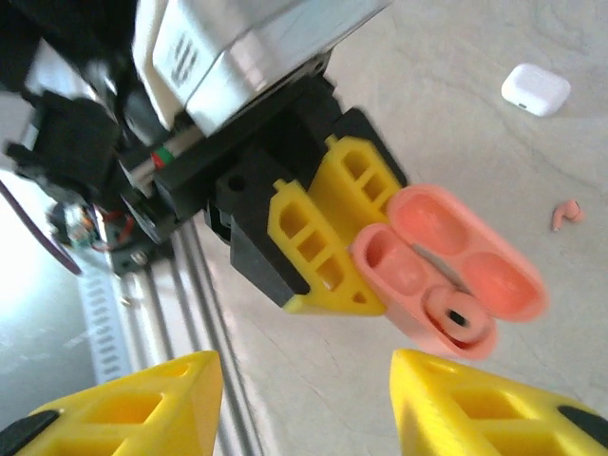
Moving sideways, through which edge could the reddish-orange plastic earbud at (568, 209) leave the frame after the shorter trip: right or left?
Answer:
Right
If the arm reached for the image centre instead of the reddish-orange plastic earbud at (568, 209), which way would it be off from the reddish-orange plastic earbud at (568, 209), left or right?
Answer:
Left
